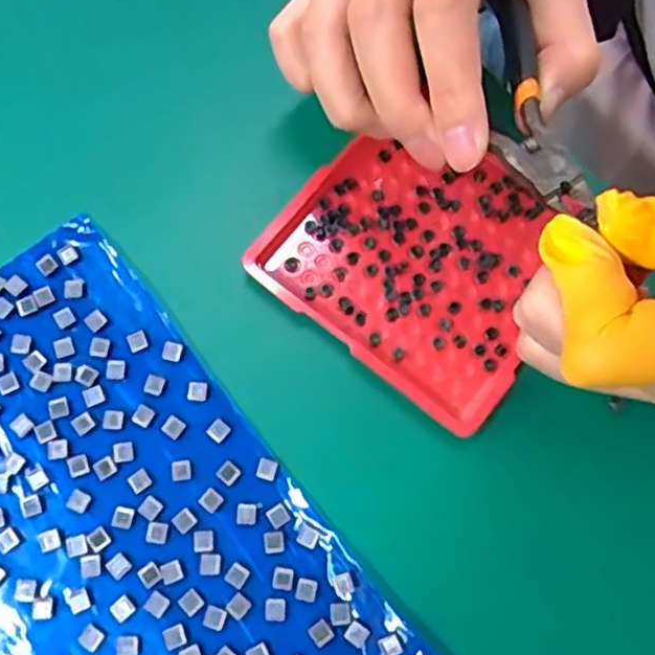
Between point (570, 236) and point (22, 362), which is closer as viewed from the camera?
point (570, 236)

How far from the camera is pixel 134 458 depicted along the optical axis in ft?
0.773

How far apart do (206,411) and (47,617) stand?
0.265 ft

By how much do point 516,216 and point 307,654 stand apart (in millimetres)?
169

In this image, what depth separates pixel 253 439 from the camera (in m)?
0.238

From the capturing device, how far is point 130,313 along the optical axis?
0.249 meters

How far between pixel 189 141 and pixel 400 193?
0.416 m

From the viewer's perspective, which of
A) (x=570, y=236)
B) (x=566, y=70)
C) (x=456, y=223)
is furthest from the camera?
(x=456, y=223)

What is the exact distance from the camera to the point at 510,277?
0.846 feet

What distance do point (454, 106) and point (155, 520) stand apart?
0.521 feet

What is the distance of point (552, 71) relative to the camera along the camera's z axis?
0.212 meters

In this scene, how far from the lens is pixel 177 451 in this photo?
237 millimetres

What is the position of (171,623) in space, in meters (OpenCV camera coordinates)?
(-0.049, 0.093, 0.222)

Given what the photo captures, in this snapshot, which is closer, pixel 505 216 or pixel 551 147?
pixel 551 147

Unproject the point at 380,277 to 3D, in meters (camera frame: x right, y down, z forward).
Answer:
(0.019, -0.018, 0.256)

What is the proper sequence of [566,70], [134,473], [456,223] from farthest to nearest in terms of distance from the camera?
[456,223], [134,473], [566,70]

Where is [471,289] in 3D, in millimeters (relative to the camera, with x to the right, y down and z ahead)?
(52, -14, 257)

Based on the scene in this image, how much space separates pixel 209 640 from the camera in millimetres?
221

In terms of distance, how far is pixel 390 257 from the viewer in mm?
259

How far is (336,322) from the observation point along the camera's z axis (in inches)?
9.91

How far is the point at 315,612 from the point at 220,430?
0.066m

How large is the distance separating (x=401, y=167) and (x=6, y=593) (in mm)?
200

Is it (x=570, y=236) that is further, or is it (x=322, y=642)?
(x=322, y=642)
